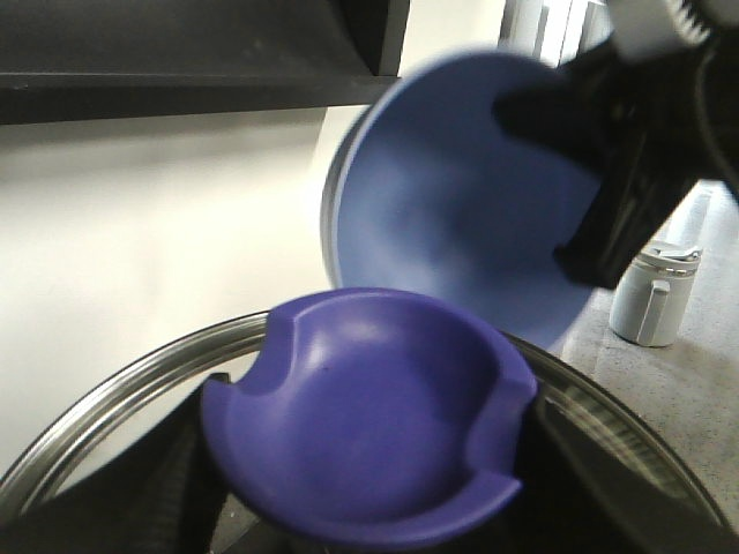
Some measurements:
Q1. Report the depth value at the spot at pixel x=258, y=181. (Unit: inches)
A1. 18.7 inches

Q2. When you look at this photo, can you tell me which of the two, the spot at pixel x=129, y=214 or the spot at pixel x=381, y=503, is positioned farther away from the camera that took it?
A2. The spot at pixel x=129, y=214

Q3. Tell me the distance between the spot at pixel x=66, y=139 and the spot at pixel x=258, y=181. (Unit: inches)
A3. 6.5 inches

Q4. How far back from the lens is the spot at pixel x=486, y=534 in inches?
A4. 4.1 inches

